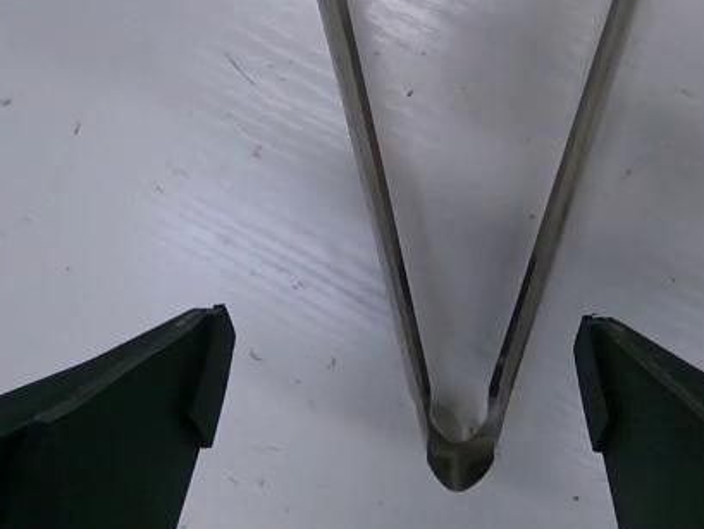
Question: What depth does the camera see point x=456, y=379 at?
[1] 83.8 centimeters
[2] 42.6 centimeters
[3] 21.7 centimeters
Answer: 3

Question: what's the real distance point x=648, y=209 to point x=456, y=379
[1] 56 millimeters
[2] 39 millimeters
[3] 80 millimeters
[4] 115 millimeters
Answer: 3

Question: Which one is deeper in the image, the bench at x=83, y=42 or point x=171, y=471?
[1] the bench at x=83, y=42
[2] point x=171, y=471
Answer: 1

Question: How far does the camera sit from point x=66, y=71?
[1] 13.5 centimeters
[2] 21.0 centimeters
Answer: 2

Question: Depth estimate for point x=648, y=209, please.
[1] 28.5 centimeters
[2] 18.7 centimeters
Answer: 2

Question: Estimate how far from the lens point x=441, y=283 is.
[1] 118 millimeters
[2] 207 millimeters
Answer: 2

